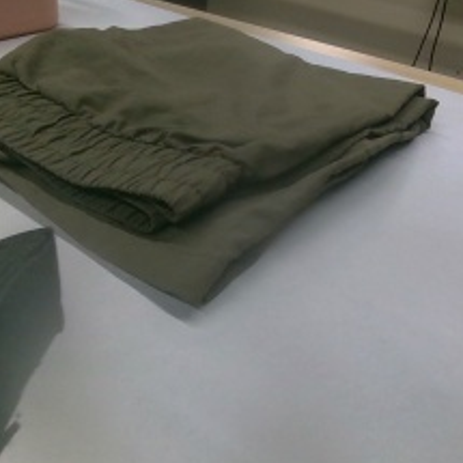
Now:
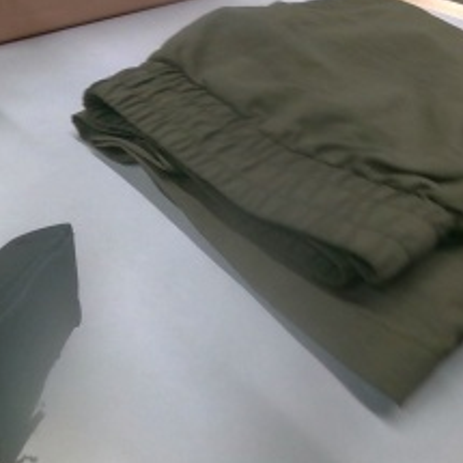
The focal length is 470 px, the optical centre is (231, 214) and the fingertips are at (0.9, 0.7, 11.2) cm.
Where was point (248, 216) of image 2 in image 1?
[75, 188]
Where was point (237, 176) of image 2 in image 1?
[66, 158]
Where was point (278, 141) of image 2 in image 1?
[105, 130]
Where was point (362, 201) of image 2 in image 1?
[168, 164]
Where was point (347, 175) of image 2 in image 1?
[160, 148]
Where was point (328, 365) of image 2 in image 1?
[142, 291]
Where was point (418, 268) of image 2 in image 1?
[215, 210]
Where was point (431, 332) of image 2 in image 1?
[217, 248]
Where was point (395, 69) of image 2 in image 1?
[213, 75]
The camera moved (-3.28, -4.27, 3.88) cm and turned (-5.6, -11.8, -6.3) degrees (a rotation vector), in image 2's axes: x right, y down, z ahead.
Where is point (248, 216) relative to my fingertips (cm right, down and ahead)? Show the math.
Match in image 1: (75, 188)
Lens distortion: small
Corrected for the turn = (75, 188) rotated by (5.6, 11.8, 6.3) degrees = (182, 132)
Disparity in y = 132 - 216 = -84 px
Pixels from centre = 132 - 214 = -82 px
Depth = (focal length * move down - pixels from centre * move ahead) / disparity = (470 * (-4.27) - (-82) * 3.88) / (-84) = (-2006.9 - (-318.16)) / (-84) = -1688.74 / (-84) = 20.1 cm
Right of the camera = (x - centre x) * depth / focal length = (248 - 231) * 20.1 / 470 = 0.7 cm
Down from the camera = (y - centre y) * depth / focal length = (216 - 214) * 20.1 / 470 = 0.1 cm
From the fingertips = (right, down, depth) - fingertips = (0.7, 0.1, 20.1) - (0.9, 0.7, 11.2) = (-0.2, -0.6, 8.9) cm
Between the fingers? no
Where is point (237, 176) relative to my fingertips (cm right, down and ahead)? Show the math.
Match in image 1: (66, 158)
Lens distortion: small
Corrected for the turn = (66, 158) rotated by (5.6, 11.8, 6.3) degrees = (176, 102)
Disparity in y = 102 - 176 = -74 px
Pixels from centre = 102 - 214 = -112 px
Depth = (focal length * move down - pixels from centre * move ahead) / disparity = (470 * (-4.27) - (-112) * 3.88) / (-74) = (-2006.9 - (-434.56)) / (-74) = -1572.34 / (-74) = 21.2 cm
Right of the camera = (x - centre x) * depth / focal length = (237 - 231) * 21.2 / 470 = 0.3 cm
Down from the camera = (y - centre y) * depth / focal length = (176 - 214) * 21.2 / 470 = -1.7 cm
From the fingertips = (right, down, depth) - fingertips = (0.3, -1.7, 21.2) - (0.9, 0.7, 11.2) = (-0.6, -2.4, 10.0) cm
Between the fingers? no
